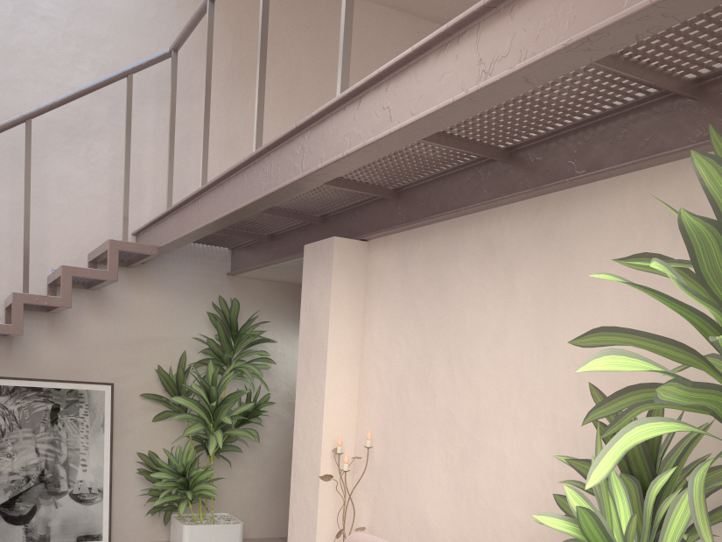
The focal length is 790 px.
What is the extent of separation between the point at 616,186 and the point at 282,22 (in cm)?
451

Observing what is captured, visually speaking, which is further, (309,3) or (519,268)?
(309,3)

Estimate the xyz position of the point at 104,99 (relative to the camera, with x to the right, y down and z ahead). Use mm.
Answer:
(-1735, -1112, 5966)

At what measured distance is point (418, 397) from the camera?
3501 mm

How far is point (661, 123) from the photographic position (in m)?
2.43

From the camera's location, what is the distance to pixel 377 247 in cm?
405

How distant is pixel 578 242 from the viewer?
270 centimetres

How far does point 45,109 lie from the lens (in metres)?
4.91

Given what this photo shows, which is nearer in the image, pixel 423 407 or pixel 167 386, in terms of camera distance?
pixel 423 407

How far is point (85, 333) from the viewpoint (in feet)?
18.8

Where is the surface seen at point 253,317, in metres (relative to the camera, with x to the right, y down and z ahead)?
(-0.83, 0.36, 6.27)

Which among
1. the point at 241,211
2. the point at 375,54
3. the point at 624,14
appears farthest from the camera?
the point at 375,54

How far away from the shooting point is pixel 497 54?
199 centimetres

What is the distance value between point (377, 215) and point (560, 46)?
2.36m

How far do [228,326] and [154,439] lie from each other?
1015 mm

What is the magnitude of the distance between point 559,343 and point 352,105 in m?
1.02

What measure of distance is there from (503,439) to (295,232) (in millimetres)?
2495

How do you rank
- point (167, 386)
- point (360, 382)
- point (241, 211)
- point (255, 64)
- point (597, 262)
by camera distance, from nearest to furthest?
point (597, 262), point (241, 211), point (360, 382), point (167, 386), point (255, 64)

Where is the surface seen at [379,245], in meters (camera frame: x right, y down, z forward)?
(0.09, -0.11, 4.03)

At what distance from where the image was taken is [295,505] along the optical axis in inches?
164

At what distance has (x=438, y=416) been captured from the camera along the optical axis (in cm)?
333

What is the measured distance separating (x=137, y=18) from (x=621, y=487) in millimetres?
5464
